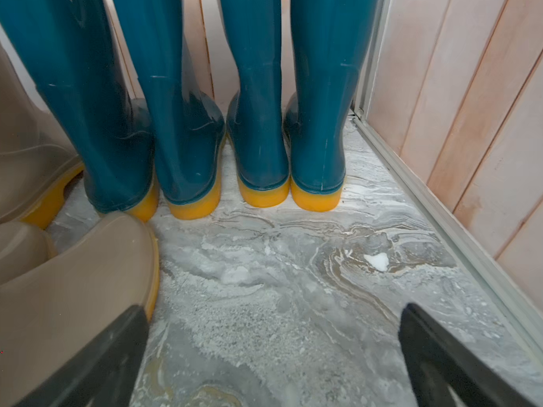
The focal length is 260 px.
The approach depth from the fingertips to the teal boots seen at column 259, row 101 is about 0.152 m.
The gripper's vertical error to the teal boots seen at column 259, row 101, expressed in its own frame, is 0.039 m up.
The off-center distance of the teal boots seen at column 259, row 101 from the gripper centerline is 0.015 m left.
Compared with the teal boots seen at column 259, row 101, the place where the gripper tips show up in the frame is lower.
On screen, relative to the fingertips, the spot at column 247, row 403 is lower.
